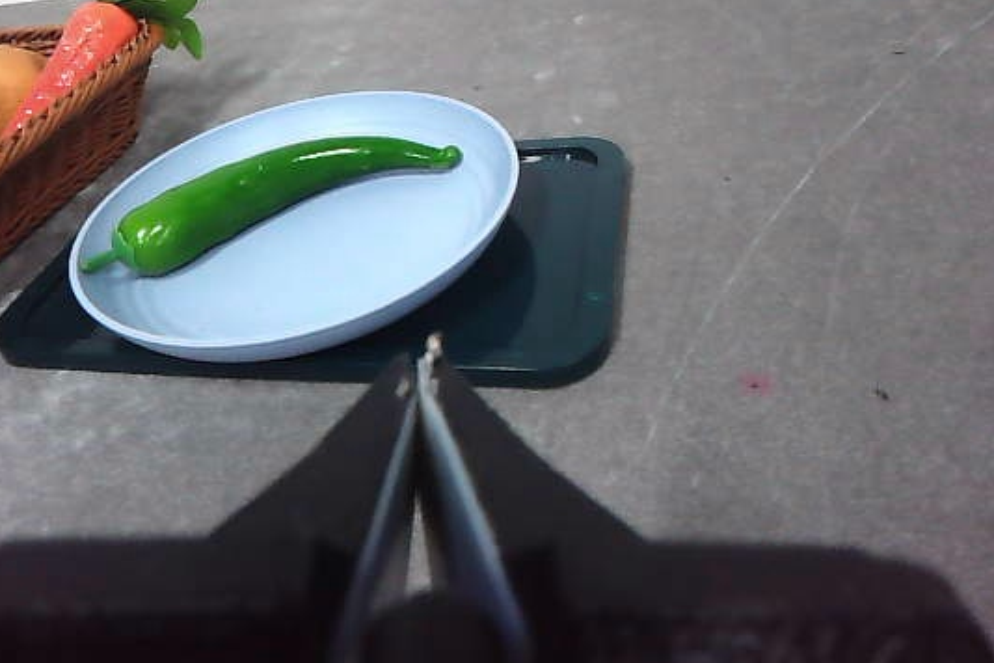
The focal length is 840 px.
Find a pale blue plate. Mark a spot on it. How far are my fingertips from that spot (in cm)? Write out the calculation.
Where the fingertips would meet: pixel (425, 416), depth ≈ 12.3 cm
Pale blue plate: pixel (343, 263), depth ≈ 36.2 cm
Ahead = object depth - fingertip depth = 36.2 - 12.3 = 23.9 cm
Right of the fingertips ≈ -3.4 cm
Down from the fingertips ≈ -0.9 cm
Distance = √(ahead² + right² + down²) = √(23.9² + (-3.4)² + (-0.9)²) = 24.2 cm
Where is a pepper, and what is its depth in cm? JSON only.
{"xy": [194, 216], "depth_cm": 37.2}
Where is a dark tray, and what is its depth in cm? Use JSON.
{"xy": [529, 319], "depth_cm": 31.5}
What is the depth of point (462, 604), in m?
0.08
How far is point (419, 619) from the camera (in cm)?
7.7
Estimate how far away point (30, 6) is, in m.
0.82
